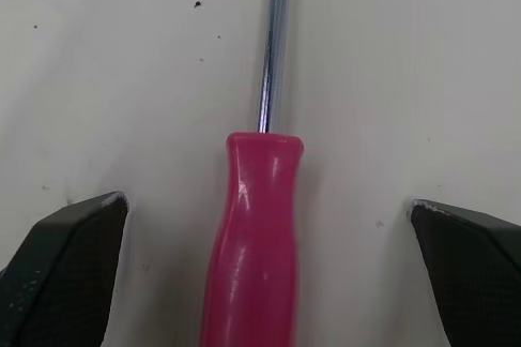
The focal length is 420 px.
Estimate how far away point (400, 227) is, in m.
0.103
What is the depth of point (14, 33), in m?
0.116
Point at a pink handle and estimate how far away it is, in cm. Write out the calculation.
Position in the image: (255, 285)
Edges: (207, 281), (296, 289)
Size in pixels = √((296 − 207)² + (289 − 281)²) = 89 px
Real size ≈ 1.9 cm
Distance = focal length × real size ÷ size in pixels = 420 × 1.9 ÷ 89 = 9.0 cm
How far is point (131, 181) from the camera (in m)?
0.107
